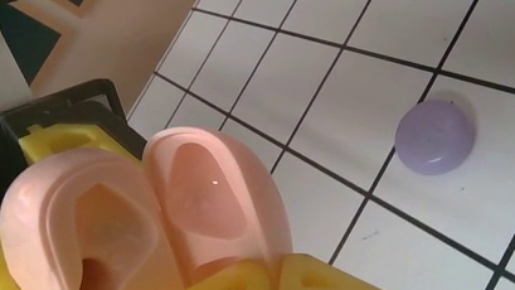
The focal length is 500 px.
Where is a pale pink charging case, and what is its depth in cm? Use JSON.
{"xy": [108, 232], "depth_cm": 8.6}
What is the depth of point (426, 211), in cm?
31.0
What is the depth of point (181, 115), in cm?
57.0
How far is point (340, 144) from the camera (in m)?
0.39
